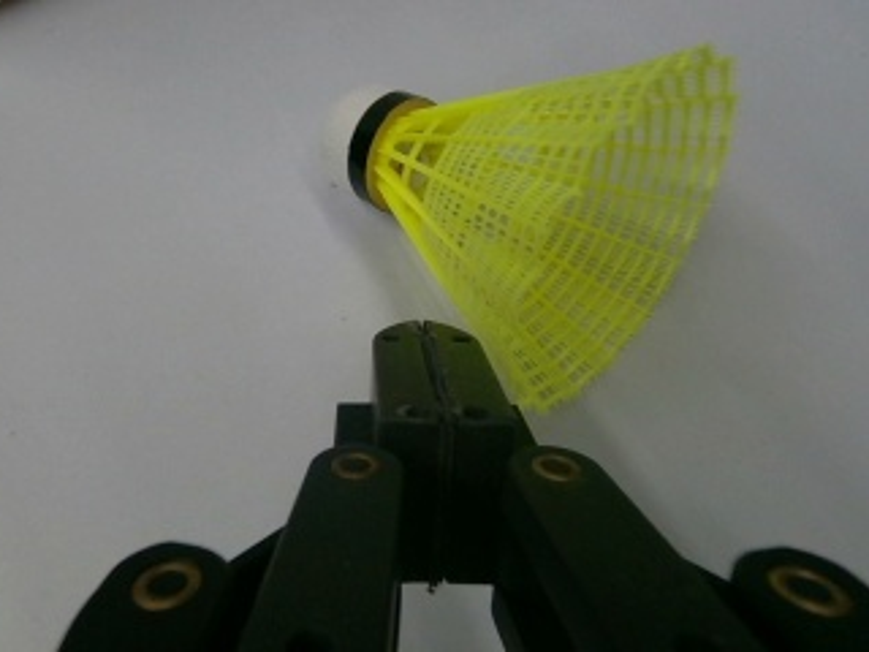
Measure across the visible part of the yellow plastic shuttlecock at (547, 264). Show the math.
True span ≈ 6.2 cm
Edges: (525, 89), (565, 398)
Span in the image = √((565 − 525)² + (398 − 89)²) = 312 px
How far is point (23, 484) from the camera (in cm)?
13.8
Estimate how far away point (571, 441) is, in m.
0.12
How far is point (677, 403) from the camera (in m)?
0.12
